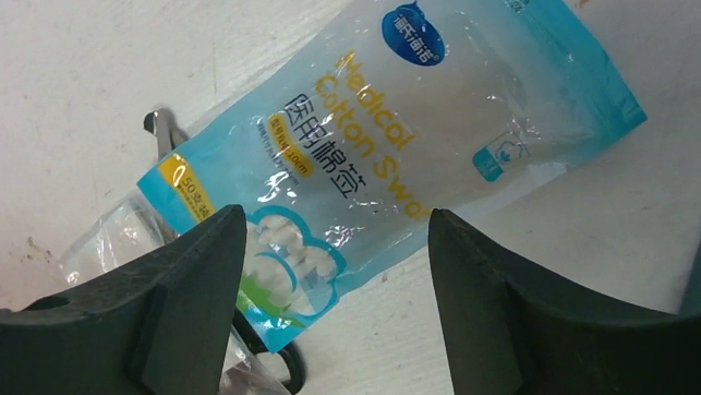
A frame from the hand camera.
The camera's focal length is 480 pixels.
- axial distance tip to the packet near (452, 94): 1.4 inches.
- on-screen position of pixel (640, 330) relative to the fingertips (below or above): Below.
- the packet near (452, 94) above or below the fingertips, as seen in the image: Above.
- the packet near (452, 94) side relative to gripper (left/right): Right.
